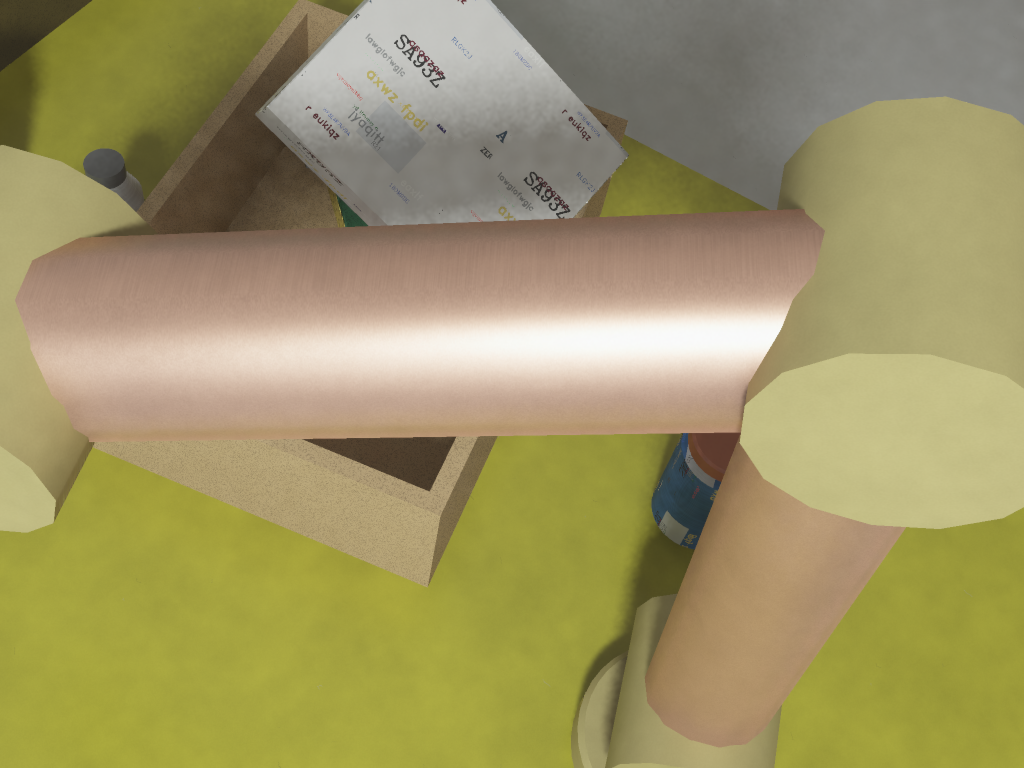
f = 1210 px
Query: Report the depth value at the box at (x=441, y=119). Report lengths in inches.
Result: 34.1 in.
Query: please estimate depth for the point at (x=101, y=448)
Report lengths in inches.
Result: 35.8 in.
Query: Do you think the point at (x=333, y=207) or the point at (x=695, y=748) is closer to the camera?
Result: The point at (x=695, y=748).
Query: Of the point at (x=694, y=245) and the point at (x=733, y=485), which one is farther from the camera?
Result: The point at (x=733, y=485).
Query: Looking at this photo, is the point at (x=552, y=327) or the point at (x=250, y=15) farther from where the picture was taken?
Result: The point at (x=250, y=15).
